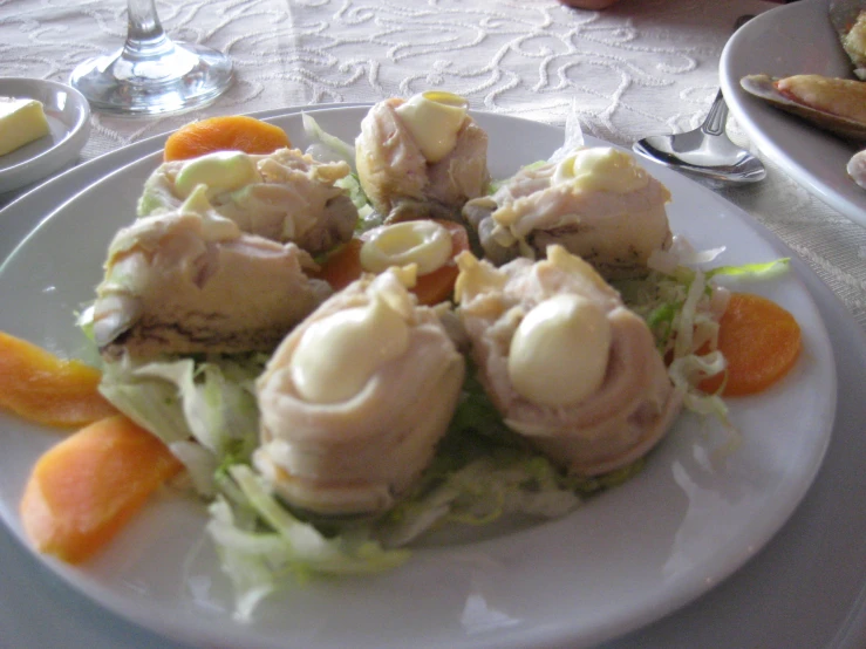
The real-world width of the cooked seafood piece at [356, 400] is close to 4 cm.
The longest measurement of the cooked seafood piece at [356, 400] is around 6 cm.
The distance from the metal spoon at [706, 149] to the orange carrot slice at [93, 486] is 31 cm.
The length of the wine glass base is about 8 cm.
